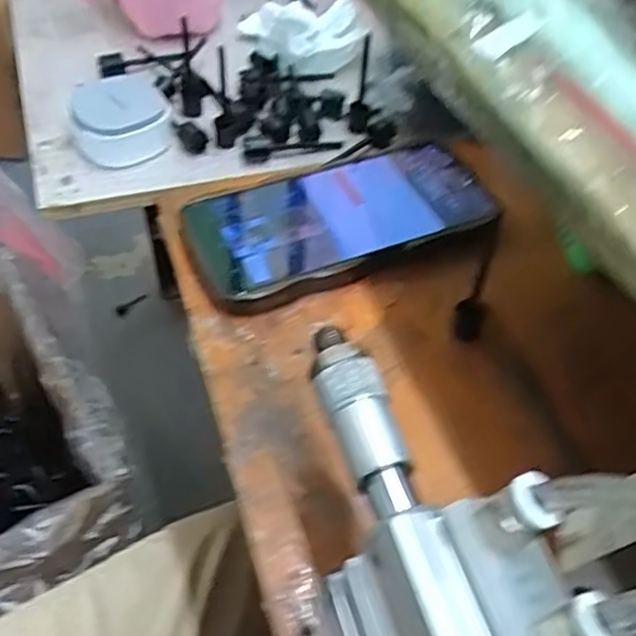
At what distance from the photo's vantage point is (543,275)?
37.1 centimetres

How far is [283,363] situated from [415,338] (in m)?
0.066

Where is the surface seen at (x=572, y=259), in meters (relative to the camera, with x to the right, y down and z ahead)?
(0.135, -0.031, 0.381)

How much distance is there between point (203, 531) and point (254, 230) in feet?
0.682

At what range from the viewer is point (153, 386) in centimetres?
117.6

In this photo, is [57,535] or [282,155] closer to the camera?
[282,155]

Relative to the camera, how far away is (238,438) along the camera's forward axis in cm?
31.2

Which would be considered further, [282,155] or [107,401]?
[107,401]

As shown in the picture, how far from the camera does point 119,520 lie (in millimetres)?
576

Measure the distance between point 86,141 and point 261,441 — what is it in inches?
8.34

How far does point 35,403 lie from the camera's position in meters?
0.856

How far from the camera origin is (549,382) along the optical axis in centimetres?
33.3

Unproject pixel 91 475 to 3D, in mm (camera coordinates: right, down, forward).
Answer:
(-183, 127, 585)

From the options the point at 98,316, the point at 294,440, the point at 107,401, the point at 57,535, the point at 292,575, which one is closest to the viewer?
the point at 292,575

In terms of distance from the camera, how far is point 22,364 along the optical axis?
81.9 centimetres

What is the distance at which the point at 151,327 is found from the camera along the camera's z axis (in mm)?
1239

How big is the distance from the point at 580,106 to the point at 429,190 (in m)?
0.167

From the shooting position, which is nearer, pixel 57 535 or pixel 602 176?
pixel 602 176

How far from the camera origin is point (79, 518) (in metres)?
0.553

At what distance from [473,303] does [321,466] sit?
4.18 inches

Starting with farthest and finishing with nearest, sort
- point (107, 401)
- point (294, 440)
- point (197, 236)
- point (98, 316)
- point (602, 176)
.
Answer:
point (98, 316)
point (107, 401)
point (197, 236)
point (294, 440)
point (602, 176)

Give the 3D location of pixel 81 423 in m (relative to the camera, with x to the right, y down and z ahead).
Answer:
(-0.201, 0.089, 0.617)
